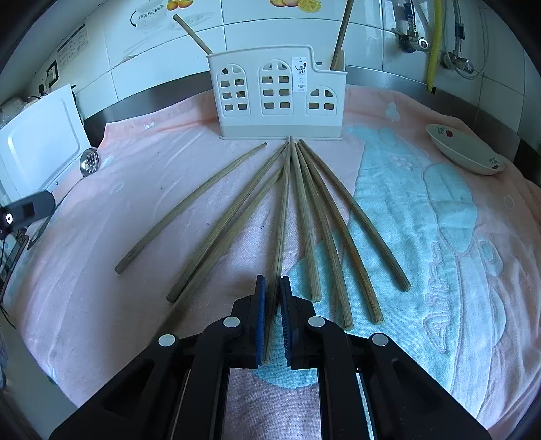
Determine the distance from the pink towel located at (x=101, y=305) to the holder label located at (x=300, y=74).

About 32.7cm.

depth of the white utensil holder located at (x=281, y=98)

About 24.1cm.

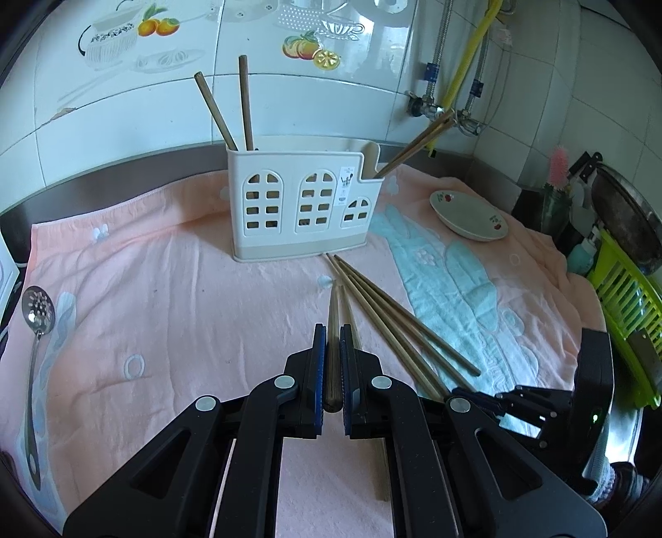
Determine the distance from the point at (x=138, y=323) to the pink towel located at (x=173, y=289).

About 6.0cm.

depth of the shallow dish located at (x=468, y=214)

About 50.2cm.

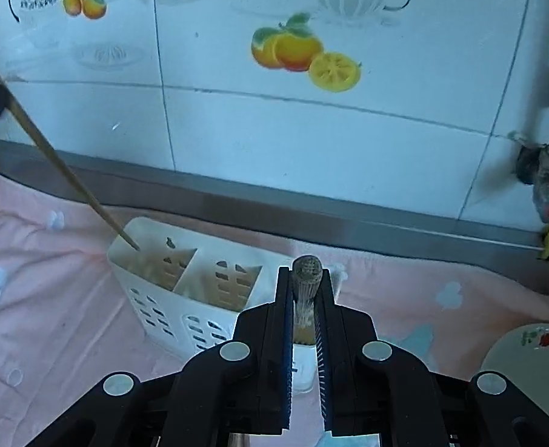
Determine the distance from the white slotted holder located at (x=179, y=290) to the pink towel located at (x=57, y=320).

About 22.4cm.

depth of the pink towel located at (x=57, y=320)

About 39.7cm.

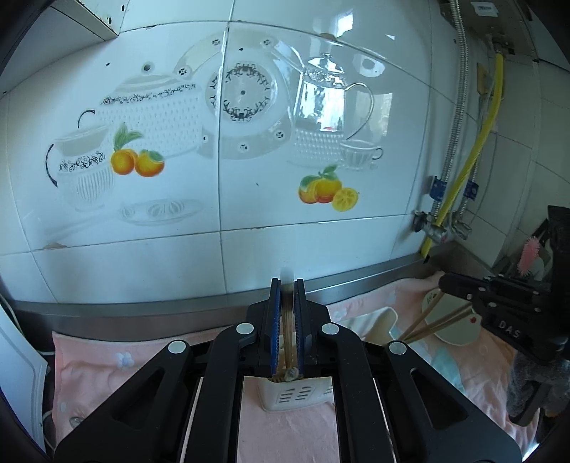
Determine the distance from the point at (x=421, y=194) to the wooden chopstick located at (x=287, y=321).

About 38.4cm.

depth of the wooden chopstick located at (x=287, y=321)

About 11.7cm.

